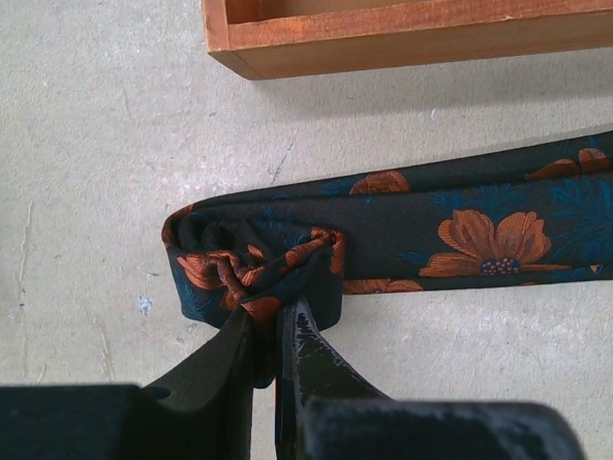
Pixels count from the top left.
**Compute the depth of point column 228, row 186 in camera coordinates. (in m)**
Roughly 0.175 m from the viewpoint.

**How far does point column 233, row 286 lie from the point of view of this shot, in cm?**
That's 13.6 cm.

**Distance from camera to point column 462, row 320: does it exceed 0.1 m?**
yep

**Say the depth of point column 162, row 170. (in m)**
I'd estimate 0.178 m.

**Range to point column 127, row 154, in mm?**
That's 178 mm.

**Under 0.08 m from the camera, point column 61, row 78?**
nope

